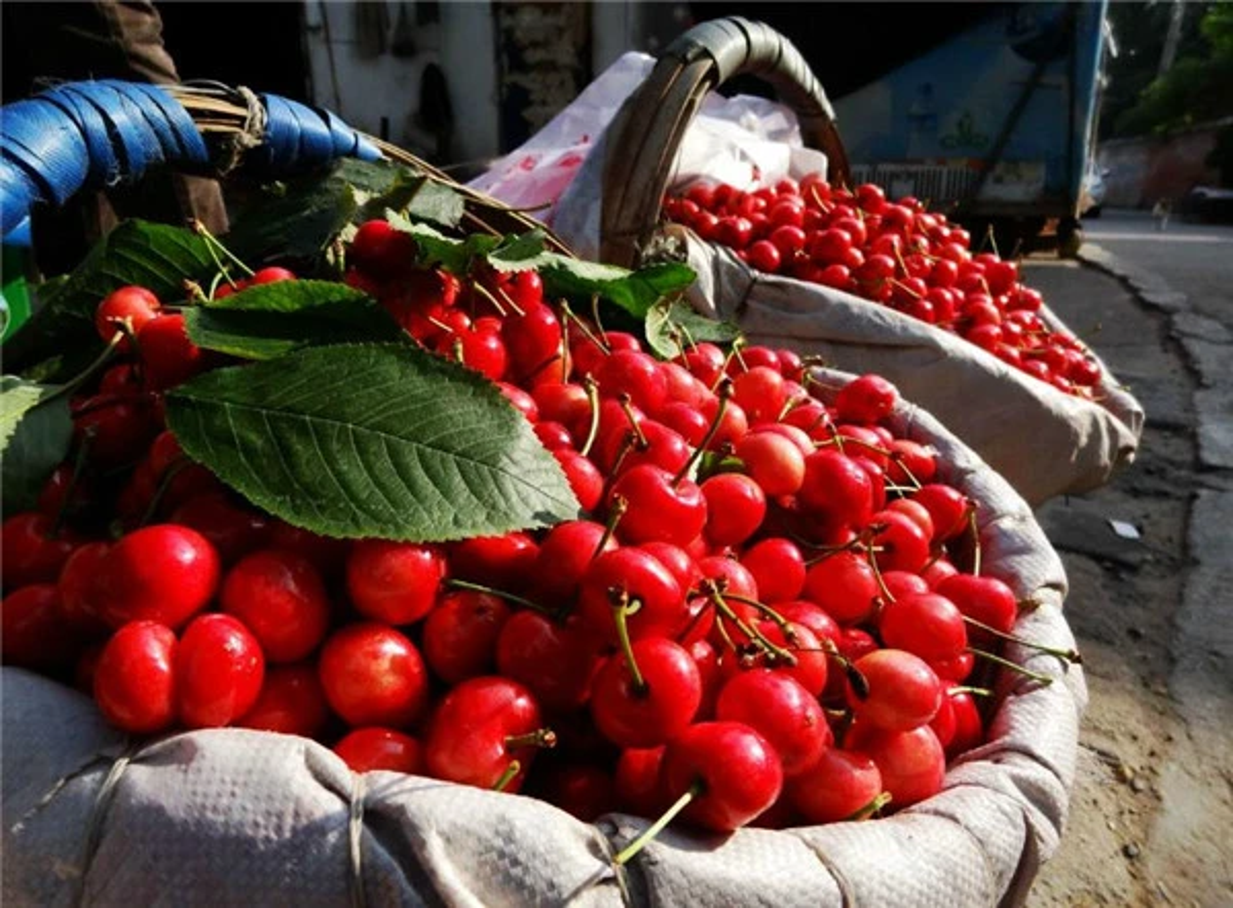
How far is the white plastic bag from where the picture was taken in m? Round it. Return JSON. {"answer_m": 0.62}
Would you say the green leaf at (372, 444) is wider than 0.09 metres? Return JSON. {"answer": false}
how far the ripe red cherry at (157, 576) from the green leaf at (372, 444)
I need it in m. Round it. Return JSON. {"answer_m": 0.05}
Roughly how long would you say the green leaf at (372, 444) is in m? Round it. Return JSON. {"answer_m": 0.08}
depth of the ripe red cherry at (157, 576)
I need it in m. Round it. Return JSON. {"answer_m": 0.24}
